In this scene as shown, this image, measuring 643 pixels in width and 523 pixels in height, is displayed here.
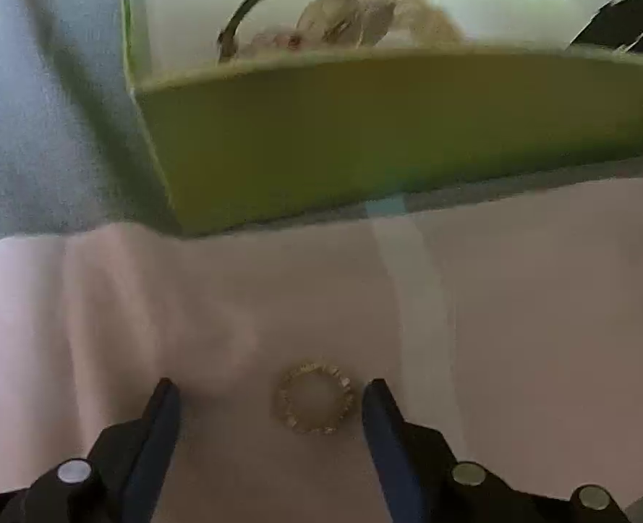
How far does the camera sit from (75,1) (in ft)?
0.58

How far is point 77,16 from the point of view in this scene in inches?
6.86

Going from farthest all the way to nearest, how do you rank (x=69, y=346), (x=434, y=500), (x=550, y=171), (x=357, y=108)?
(x=550, y=171) > (x=69, y=346) > (x=357, y=108) > (x=434, y=500)

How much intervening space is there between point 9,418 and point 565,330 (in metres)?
0.20

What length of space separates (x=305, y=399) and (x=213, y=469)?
0.03m

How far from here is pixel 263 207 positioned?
137mm

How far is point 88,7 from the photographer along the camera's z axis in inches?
6.97

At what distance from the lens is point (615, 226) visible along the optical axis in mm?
167

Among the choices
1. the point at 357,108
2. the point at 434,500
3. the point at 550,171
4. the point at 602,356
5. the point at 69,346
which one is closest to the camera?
the point at 434,500

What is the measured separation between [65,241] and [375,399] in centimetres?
11.2

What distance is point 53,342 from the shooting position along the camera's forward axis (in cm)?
12.2

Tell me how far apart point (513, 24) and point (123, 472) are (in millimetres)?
264

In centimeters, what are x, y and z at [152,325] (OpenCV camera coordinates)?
(-5.1, 2.0, 12.8)

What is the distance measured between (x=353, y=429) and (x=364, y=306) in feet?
0.13

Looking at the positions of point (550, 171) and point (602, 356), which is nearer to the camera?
point (602, 356)

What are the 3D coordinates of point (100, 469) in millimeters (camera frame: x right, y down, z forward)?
(-44, 42, 74)

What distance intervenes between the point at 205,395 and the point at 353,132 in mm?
85

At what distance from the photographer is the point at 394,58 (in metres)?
0.09

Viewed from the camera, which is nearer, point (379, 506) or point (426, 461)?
point (426, 461)

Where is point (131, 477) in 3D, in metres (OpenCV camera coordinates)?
(-0.036, 0.042, 0.074)

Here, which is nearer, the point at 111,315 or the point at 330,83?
the point at 330,83

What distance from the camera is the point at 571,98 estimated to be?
11.9cm

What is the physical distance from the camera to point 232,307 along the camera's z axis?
0.440 ft
